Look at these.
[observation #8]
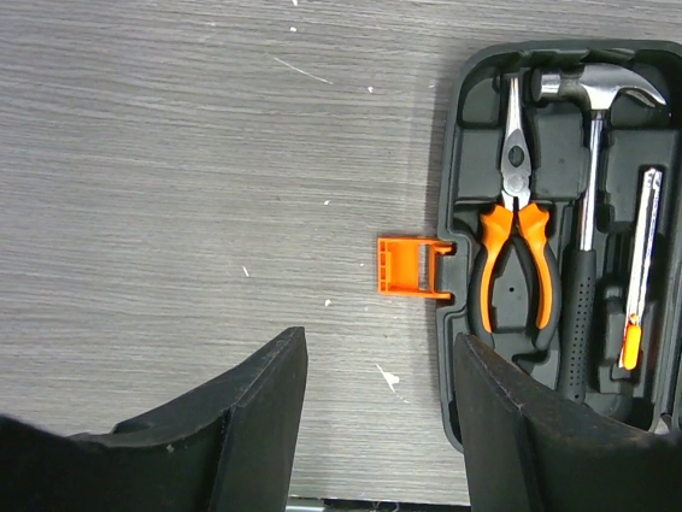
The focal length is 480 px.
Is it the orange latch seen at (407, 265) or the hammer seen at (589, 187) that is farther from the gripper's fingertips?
hammer
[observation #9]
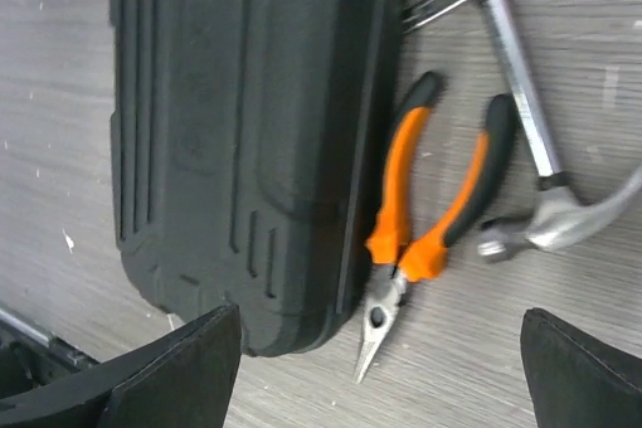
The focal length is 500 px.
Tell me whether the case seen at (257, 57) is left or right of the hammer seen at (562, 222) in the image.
left
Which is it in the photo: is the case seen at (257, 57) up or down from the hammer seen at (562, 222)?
up
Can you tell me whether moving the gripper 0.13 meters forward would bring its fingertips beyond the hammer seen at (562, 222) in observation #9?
yes
